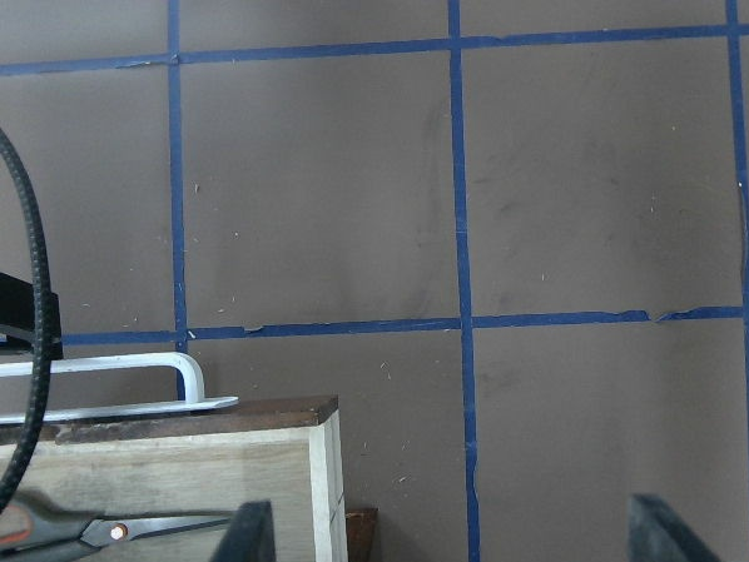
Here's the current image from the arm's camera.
Counting only the direction the gripper points, the scissors is ahead of the jaw tips by 0.188 meters.
The sideways correction needed to align the end effector with the scissors is 0.239 meters left.
In the wrist view, the vertical jog that puts the tool tip in line with the scissors is 0.111 meters down.
